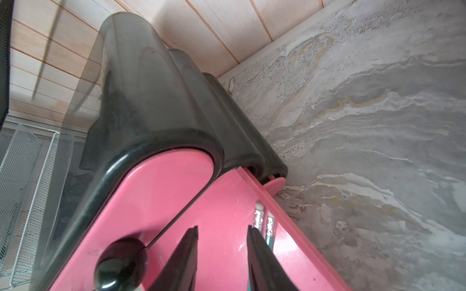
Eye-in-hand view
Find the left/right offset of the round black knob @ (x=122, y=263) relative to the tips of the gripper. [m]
left 0.063 meters

